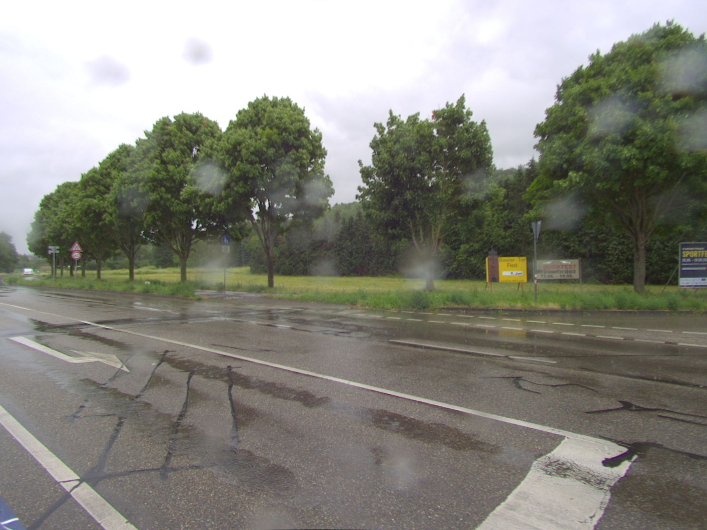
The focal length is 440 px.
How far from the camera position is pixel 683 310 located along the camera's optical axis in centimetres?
1515

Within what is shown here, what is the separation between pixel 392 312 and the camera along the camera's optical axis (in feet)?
54.3

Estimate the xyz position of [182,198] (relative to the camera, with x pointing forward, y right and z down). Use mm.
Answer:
(28576, -11356, -4324)

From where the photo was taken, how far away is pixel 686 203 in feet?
78.3

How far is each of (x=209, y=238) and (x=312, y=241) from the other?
118ft

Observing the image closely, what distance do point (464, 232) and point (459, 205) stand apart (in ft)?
5.68

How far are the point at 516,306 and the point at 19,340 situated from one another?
14.3 meters

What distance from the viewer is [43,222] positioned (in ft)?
165

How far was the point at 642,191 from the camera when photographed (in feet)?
67.3

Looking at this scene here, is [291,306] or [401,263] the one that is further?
[401,263]

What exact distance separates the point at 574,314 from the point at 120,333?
45.2 feet

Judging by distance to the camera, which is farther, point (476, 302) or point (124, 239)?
point (124, 239)

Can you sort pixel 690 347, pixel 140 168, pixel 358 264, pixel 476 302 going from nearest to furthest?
1. pixel 690 347
2. pixel 476 302
3. pixel 140 168
4. pixel 358 264

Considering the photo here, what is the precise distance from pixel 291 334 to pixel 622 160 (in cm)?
1574

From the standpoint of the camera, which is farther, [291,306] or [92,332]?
[291,306]

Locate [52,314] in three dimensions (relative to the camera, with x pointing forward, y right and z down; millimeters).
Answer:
(13152, -9400, 1513)

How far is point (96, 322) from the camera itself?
440 inches

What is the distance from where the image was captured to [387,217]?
70.8 ft

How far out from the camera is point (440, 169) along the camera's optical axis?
22.3 metres

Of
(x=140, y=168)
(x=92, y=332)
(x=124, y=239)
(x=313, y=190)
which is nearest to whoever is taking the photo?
(x=92, y=332)

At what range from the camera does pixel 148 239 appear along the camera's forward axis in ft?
118

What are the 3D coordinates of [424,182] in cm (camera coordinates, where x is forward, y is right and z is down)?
(2036, 323, -367)

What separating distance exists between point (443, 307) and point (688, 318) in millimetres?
7755
